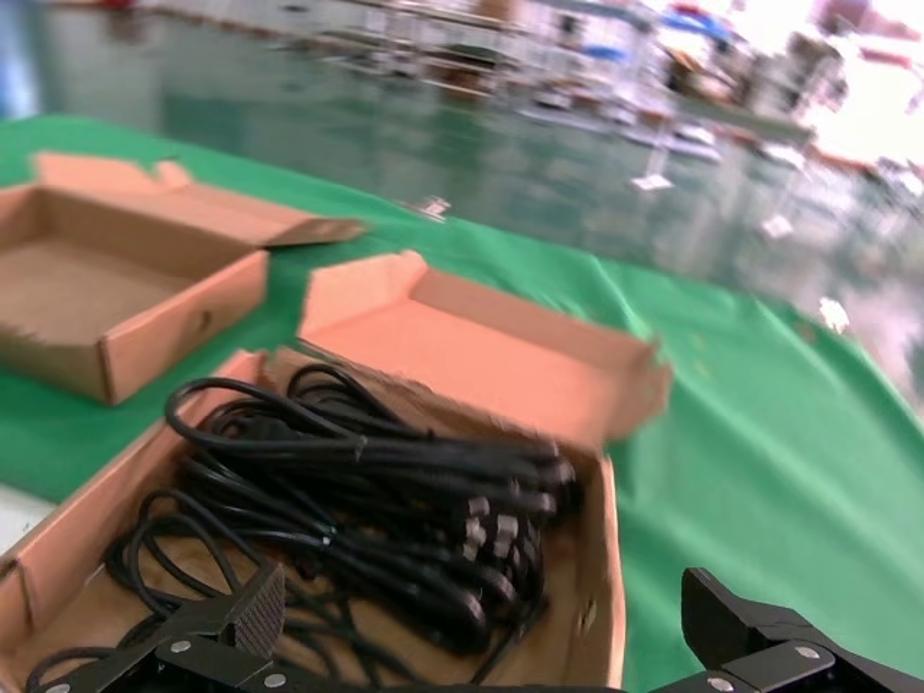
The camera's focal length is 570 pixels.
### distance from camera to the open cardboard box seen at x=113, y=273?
approx. 507 millimetres

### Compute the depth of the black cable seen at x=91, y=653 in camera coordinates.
approx. 238 millimetres

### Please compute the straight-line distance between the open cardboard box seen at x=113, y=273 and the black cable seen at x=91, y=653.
approx. 370 millimetres

